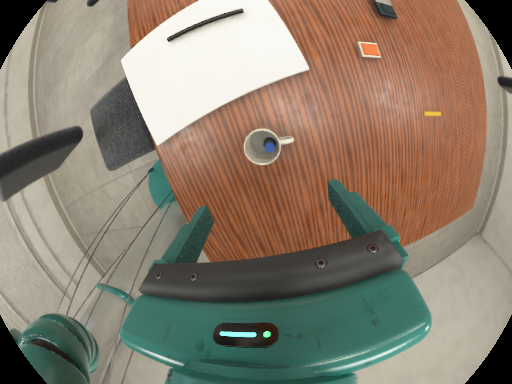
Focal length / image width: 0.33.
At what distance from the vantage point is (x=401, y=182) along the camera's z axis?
0.45m

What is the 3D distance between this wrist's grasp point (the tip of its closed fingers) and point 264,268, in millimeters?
95

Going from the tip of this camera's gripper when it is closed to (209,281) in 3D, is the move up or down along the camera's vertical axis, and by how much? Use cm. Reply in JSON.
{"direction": "down", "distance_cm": 2.5}

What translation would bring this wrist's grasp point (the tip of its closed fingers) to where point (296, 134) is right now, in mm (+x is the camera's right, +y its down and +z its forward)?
(97, -161, 272)

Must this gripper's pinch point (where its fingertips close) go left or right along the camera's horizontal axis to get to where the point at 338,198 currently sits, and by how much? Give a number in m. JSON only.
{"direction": "right", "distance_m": 0.050}

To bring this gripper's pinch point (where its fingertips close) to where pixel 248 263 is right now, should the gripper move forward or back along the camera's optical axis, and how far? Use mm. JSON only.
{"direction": "back", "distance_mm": 89}

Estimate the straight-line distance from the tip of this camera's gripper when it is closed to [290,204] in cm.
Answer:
37.6

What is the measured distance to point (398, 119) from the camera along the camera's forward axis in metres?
0.37

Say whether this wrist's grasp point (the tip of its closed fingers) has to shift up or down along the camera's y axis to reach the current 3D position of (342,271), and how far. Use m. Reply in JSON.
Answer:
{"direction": "down", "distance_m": 0.016}

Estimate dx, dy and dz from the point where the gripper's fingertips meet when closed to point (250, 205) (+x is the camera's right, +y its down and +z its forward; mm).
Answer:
(-27, 32, 373)

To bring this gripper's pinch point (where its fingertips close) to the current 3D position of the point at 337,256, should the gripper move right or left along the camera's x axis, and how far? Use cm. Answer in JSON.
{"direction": "right", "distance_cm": 1.9}

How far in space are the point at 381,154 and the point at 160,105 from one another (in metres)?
0.68

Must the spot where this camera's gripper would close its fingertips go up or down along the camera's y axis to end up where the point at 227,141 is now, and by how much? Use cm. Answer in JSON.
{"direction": "up", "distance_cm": 14.6}

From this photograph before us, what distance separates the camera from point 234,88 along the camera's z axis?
0.37 meters

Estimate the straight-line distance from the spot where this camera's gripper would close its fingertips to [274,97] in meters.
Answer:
0.34

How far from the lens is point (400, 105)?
34.6 cm

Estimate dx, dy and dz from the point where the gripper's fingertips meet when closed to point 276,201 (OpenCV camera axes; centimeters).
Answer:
(5.2, 1.9, 36.1)

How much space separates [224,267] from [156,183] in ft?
4.22

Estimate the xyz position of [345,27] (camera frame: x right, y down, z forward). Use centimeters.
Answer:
(24.9, -45.8, 26.9)

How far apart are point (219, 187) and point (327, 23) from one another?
587mm
